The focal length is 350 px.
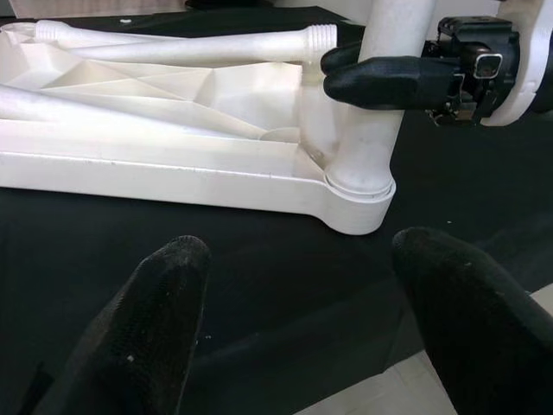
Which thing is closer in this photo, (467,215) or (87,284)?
(87,284)

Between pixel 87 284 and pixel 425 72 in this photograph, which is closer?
pixel 425 72

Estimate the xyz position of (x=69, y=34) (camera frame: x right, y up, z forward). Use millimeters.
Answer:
(-303, 250, 502)

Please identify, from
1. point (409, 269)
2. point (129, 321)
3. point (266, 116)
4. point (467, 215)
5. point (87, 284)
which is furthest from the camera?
point (266, 116)

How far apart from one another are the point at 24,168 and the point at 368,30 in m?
0.282

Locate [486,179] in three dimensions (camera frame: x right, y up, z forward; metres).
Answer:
(0.214, 0.031, 0.368)

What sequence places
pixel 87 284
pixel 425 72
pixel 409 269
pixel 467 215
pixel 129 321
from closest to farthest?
1. pixel 129 321
2. pixel 409 269
3. pixel 425 72
4. pixel 87 284
5. pixel 467 215

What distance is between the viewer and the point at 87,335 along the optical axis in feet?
0.210

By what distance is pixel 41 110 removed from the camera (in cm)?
31.5

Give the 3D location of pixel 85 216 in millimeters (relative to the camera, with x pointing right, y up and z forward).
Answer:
(-160, -6, 289)

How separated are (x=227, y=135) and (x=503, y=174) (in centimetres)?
29.3

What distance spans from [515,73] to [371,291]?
0.519 ft

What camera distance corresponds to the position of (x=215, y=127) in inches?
13.57

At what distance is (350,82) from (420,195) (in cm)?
17.9

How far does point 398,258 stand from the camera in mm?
98

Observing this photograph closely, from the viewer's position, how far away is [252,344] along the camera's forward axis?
22.7 cm

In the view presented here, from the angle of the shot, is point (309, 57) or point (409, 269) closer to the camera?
point (409, 269)

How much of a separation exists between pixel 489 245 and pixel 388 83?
0.613ft

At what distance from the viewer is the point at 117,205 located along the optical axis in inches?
11.84

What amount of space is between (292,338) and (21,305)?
0.179 m

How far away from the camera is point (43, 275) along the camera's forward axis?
24.7cm

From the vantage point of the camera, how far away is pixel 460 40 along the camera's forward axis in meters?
0.189

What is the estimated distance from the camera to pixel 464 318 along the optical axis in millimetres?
71
